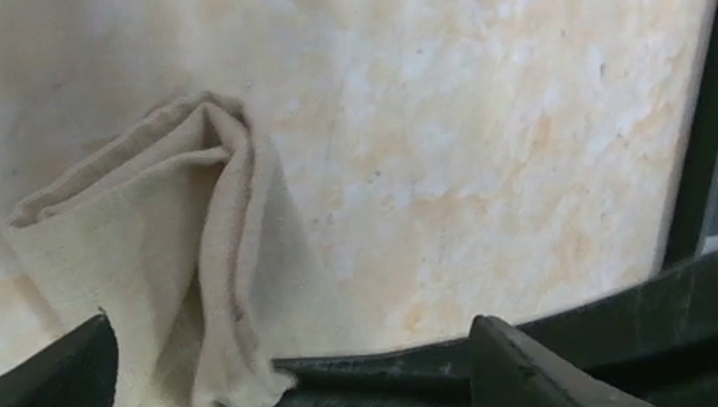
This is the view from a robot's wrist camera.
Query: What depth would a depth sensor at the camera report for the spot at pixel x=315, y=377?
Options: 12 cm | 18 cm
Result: 18 cm
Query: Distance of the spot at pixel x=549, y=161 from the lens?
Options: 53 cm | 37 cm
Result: 37 cm
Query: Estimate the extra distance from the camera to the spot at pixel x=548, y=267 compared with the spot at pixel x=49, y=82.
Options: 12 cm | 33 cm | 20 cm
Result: 20 cm
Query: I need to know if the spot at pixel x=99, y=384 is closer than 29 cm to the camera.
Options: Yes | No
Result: Yes
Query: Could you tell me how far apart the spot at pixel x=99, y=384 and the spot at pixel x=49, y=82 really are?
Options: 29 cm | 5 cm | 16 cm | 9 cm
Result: 9 cm
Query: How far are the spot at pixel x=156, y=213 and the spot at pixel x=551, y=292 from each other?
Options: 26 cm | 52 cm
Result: 26 cm
